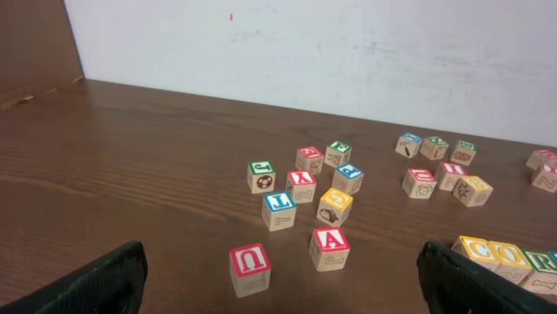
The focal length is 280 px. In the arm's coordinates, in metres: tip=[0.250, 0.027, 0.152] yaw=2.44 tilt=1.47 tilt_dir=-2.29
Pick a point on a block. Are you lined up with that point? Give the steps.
Block: pixel (329, 247)
Spot straight below the gripper: below the image
Gap right in the image ≈ 0.062 m
Gap up in the image ≈ 0.122 m
Image right, in the arm's axes = (cos(yaw), sin(yaw)) = (cos(2.44), sin(2.44)) = (-0.764, 0.645)
Image up, in the arm's axes = (-sin(yaw), cos(yaw)) = (-0.645, -0.764)
Move = gap right · image right + gap up · image up = 0.062 · (-0.764, 0.645) + 0.122 · (-0.645, -0.764) = (-0.126, -0.053) m
Goal = tip + move = (0.250, 0.027) + (-0.126, -0.053) = (0.124, -0.026) m
Distance to move = √((-0.126)² + (-0.053)²) = 0.137 m
Lined up (within 0.02 m)? 0.137 ≥ 0.02, so no
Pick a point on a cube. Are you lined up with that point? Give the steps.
Cube: pixel (335, 204)
Spot straight below the gripper: below the image
Gap right in the image ≈ 0.079 m
Gap up in the image ≈ 0.183 m
Image right, in the arm's axes = (cos(yaw), sin(yaw)) = (cos(2.44), sin(2.44)) = (-0.764, 0.645)
Image up, in the arm's axes = (-sin(yaw), cos(yaw)) = (-0.645, -0.764)
Move = gap right · image right + gap up · image up = 0.079 · (-0.764, 0.645) + 0.183 · (-0.645, -0.764) = (-0.178, -0.089) m
Goal = tip + move = (0.250, 0.027) + (-0.178, -0.089) = (0.072, -0.062) m
Distance to move = √((-0.178)² + (-0.089)²) = 0.199 m
Lined up (within 0.02 m)? 0.199 ≥ 0.02, so no
